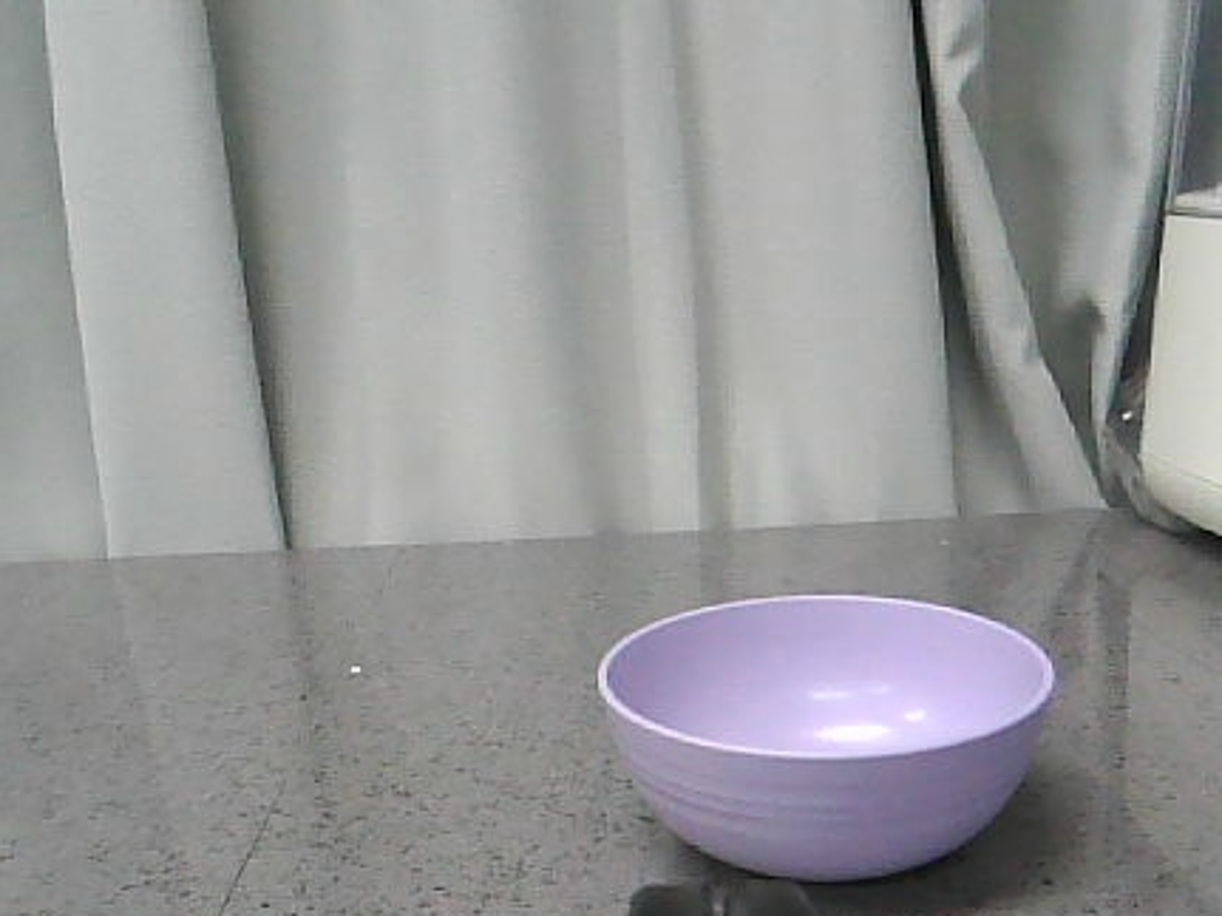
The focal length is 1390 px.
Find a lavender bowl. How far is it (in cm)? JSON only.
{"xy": [832, 772], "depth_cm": 35.0}
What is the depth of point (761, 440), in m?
0.789
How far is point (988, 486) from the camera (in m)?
0.804
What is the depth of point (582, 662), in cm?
58.3
